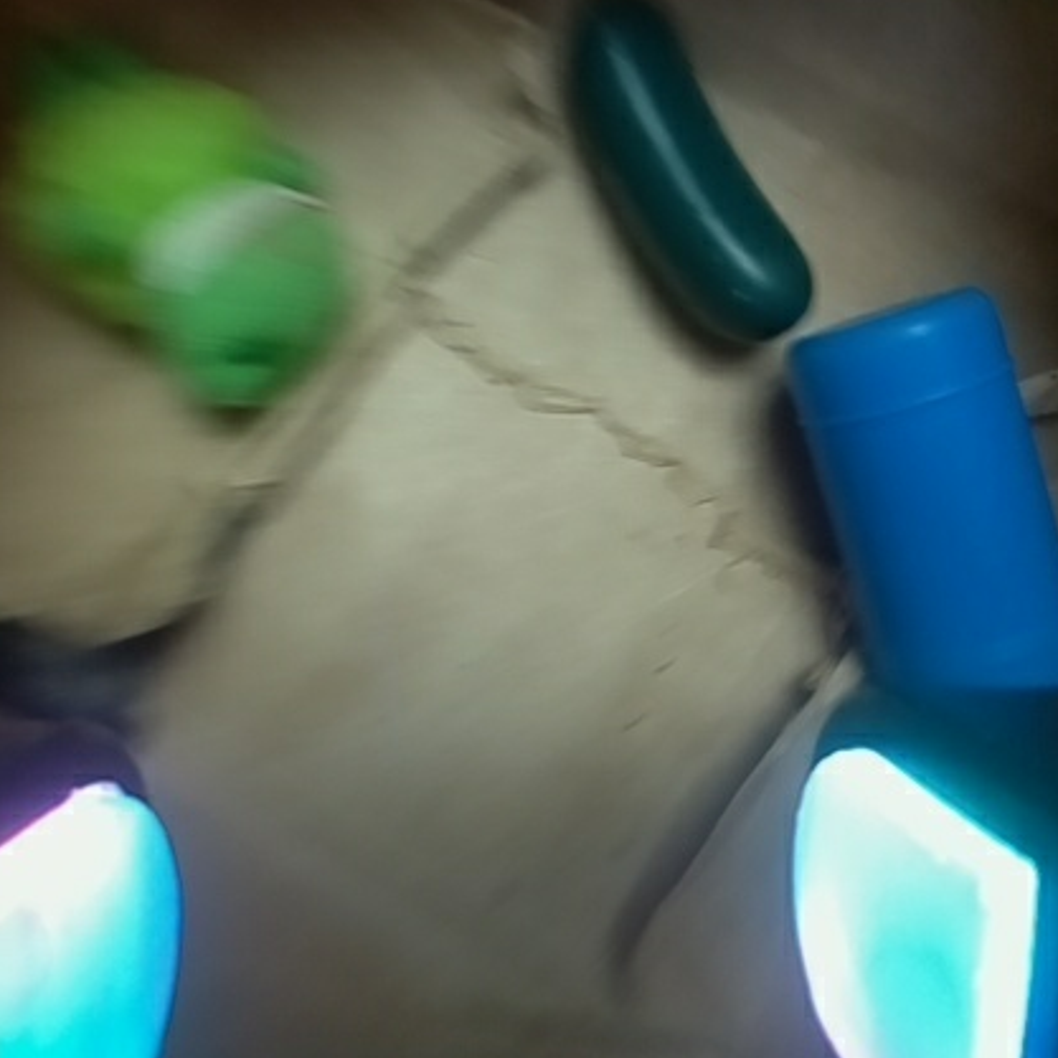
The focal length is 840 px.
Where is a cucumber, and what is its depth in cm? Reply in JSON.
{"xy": [683, 166], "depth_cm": 14.8}
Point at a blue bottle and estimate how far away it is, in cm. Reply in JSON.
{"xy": [937, 496], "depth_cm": 12.5}
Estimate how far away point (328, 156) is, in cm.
16.7
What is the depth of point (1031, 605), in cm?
12.4
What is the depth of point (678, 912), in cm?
15.0
